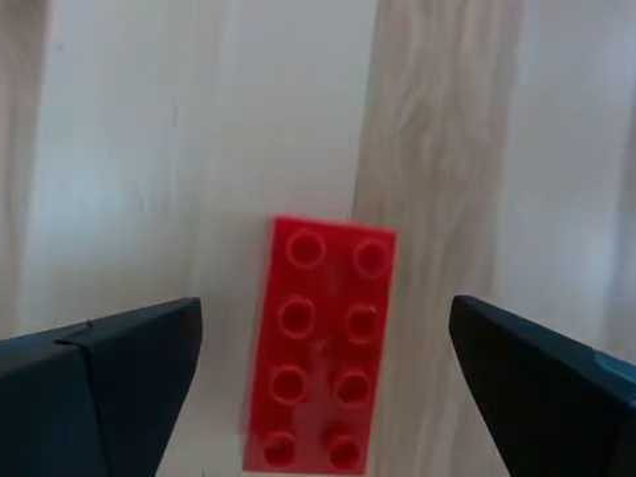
At what distance from the camera does the red studded block at (317, 347) appear? Tell me briefly.
Depth: 10.3 cm.
Find the distance between point (543, 145) and the camera. Tell me briefly.
I'd estimate 13.9 cm.
depth from camera for point (337, 414)
Tell me briefly.
It's roughly 10.4 cm from the lens.
From where this photo was taken, how far away is point (172, 35)? Tell me briefly.
Maybe 11.2 cm.
Of point (575, 276) and point (321, 119), which sits deeper in the scene? Tell me briefly.
That would be point (575, 276).
Depth check: is point (160, 411) in front of point (455, 109) from the camera's point of view?
yes
